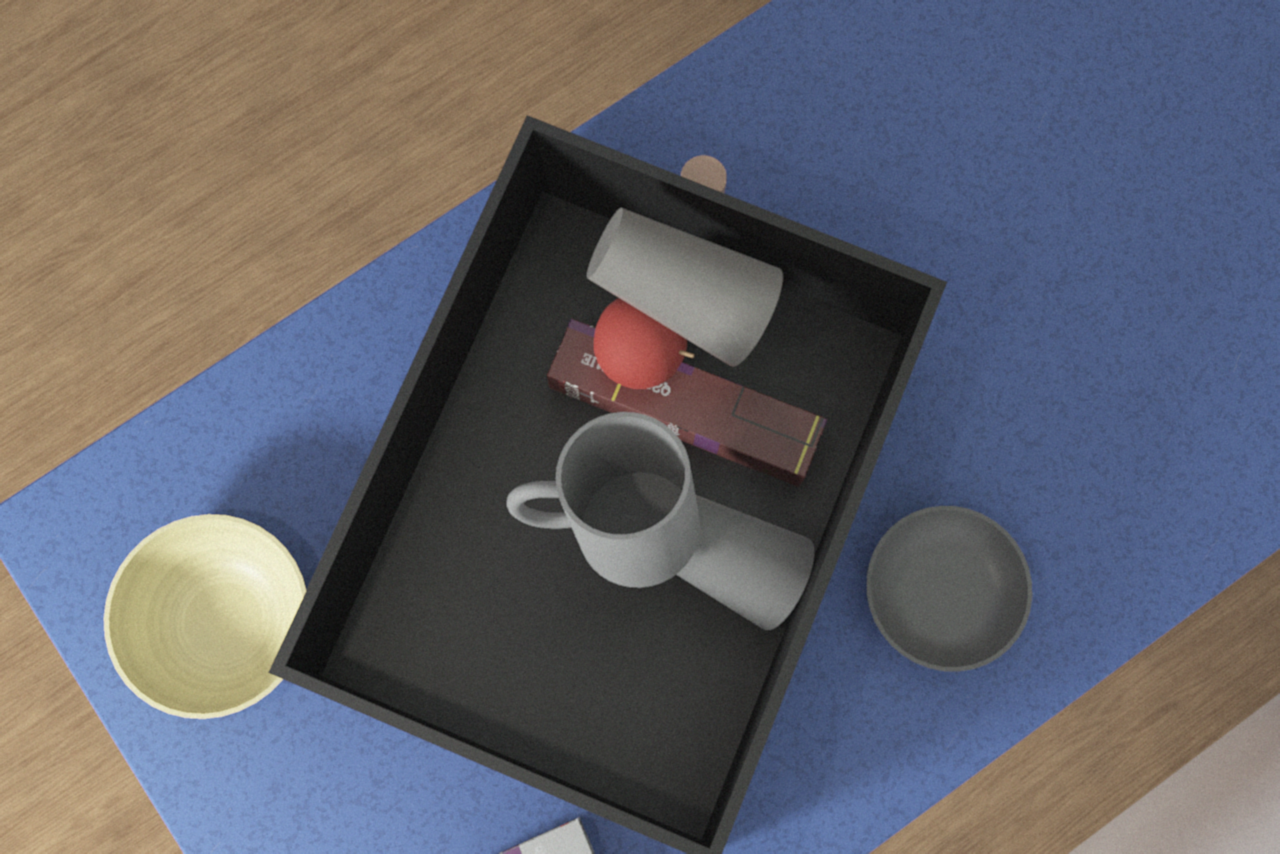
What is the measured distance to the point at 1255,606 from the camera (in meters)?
1.794

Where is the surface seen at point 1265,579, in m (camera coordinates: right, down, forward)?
(0.719, 0.175, 1.800)

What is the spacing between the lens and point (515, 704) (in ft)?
3.545

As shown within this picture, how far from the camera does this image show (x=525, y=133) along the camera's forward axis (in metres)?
1.043

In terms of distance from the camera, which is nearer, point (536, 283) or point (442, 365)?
point (442, 365)

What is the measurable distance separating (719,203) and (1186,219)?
0.375m

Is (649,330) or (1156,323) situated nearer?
(649,330)

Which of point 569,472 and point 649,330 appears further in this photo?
point 649,330

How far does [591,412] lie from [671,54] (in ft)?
3.039

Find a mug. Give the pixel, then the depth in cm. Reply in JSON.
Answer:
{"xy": [622, 497], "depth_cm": 102.3}

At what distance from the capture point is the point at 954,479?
1118 millimetres

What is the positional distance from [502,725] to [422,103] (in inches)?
41.14

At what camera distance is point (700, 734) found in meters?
1.077

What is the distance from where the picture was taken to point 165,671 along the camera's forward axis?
1.069m

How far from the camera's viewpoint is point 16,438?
1.825 metres

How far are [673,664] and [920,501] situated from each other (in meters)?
0.211

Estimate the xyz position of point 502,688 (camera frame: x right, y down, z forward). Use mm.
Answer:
(-95, 181, 1083)

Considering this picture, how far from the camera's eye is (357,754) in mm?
1076
